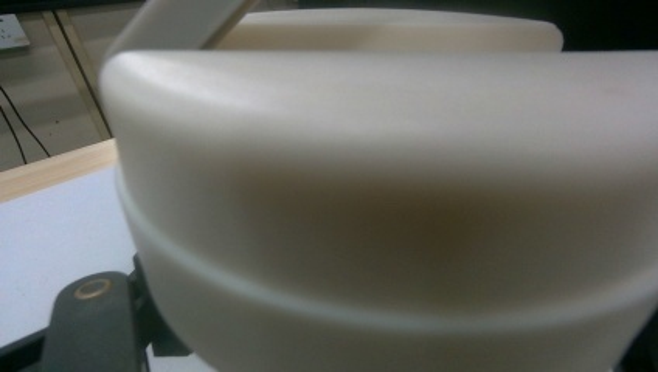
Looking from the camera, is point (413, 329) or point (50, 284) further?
point (50, 284)

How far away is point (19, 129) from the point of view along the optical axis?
1.045 m

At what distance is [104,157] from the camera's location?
30.3 cm

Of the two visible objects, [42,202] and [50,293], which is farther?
[42,202]

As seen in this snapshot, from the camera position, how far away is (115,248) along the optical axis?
0.181m

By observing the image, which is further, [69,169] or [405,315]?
[69,169]

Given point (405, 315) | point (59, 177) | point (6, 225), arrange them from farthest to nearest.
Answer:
point (59, 177)
point (6, 225)
point (405, 315)

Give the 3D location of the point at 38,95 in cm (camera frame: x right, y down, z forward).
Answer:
(-92.4, -28.9, 106.1)

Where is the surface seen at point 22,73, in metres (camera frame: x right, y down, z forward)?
(-0.929, -0.342, 1.014)

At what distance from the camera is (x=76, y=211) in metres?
0.208

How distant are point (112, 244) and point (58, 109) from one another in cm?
125.0

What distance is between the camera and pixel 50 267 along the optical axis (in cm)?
17.1

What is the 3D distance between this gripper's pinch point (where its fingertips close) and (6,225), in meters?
0.219

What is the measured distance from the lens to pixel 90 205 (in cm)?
21.2

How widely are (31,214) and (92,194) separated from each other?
0.033 meters

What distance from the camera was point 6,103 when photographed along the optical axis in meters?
1.004

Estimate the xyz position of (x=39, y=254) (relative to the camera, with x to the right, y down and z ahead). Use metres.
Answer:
(-0.155, 0.037, 0.179)

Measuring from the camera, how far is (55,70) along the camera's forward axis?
3.504ft

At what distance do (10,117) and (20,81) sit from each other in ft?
0.373

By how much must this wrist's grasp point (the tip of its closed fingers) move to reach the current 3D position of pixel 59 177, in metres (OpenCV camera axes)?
(-0.235, -0.015, 0.166)

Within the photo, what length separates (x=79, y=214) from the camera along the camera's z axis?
205 millimetres

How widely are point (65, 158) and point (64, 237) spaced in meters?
0.156

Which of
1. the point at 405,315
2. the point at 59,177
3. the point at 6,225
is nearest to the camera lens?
the point at 405,315

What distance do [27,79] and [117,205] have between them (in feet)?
3.899

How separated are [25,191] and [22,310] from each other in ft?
0.528

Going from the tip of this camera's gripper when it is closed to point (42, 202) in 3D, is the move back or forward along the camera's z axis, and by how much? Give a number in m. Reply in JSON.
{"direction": "forward", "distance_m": 0.103}
